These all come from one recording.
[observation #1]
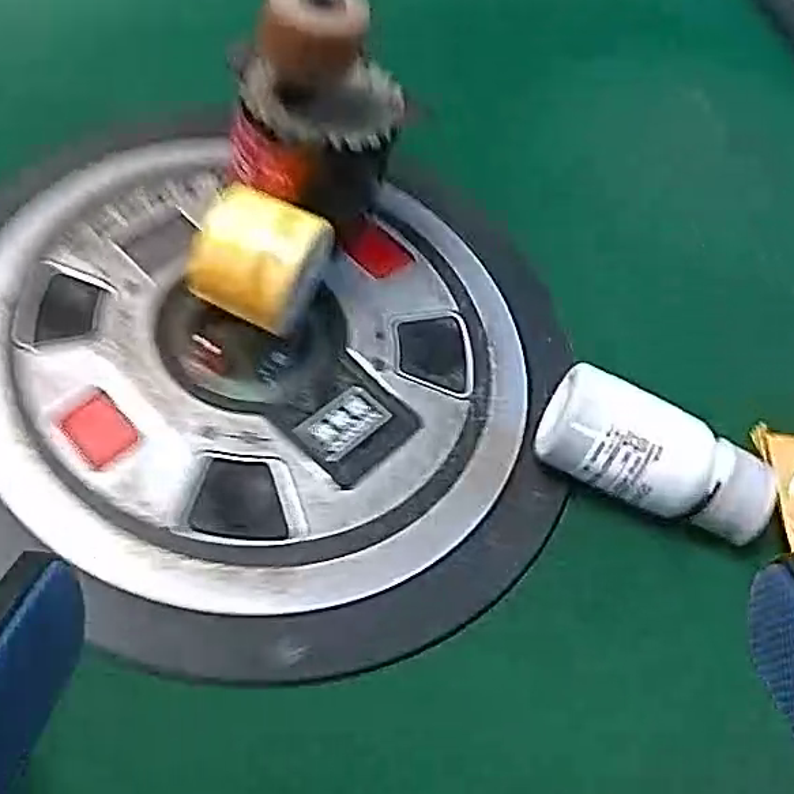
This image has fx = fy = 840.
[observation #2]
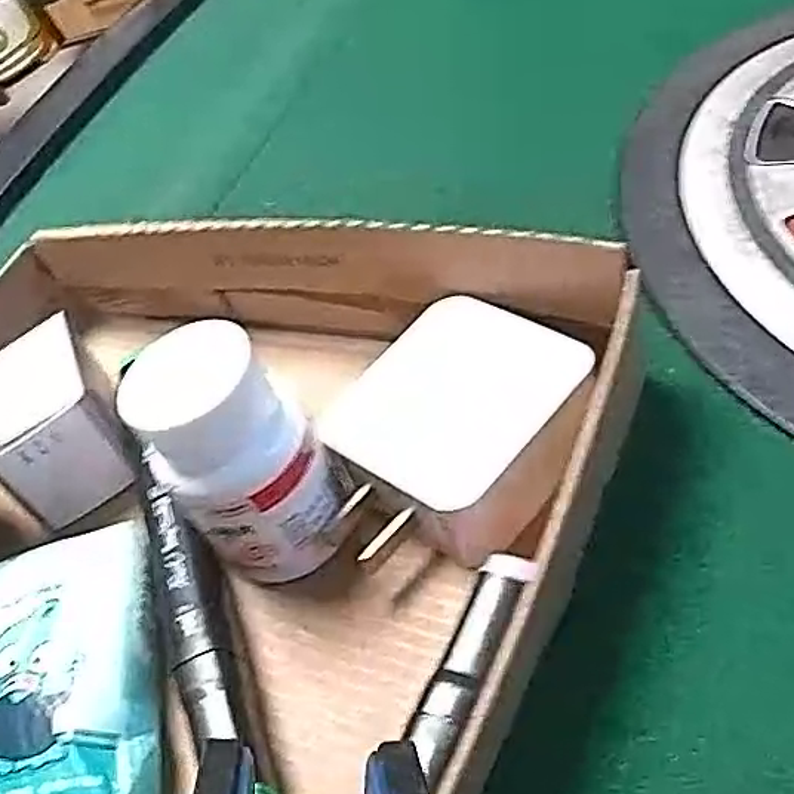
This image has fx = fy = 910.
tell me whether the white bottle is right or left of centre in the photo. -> left
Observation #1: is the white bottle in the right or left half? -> right
